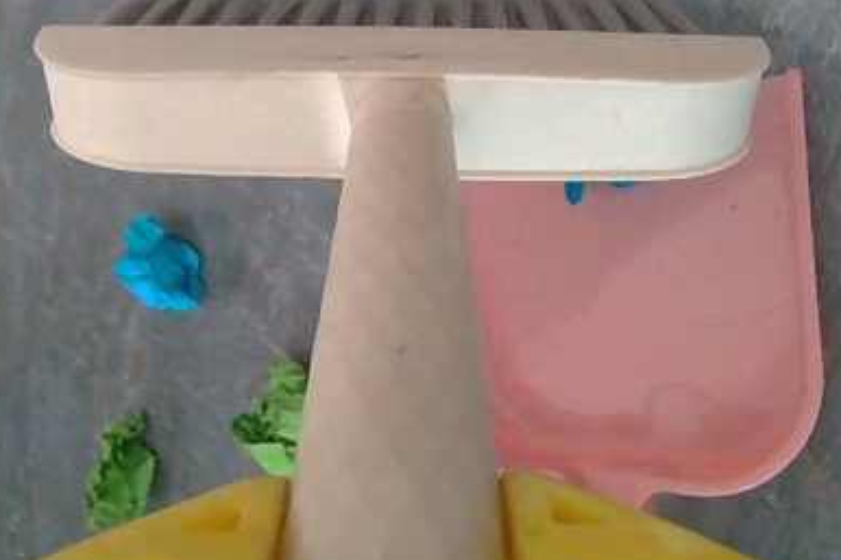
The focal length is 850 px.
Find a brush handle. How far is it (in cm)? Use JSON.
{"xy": [393, 532], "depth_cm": 7.5}
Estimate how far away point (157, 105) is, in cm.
17.1
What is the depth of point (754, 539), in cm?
28.7
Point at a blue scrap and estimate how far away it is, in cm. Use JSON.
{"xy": [160, 269], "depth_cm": 44.1}
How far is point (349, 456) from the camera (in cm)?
8.4
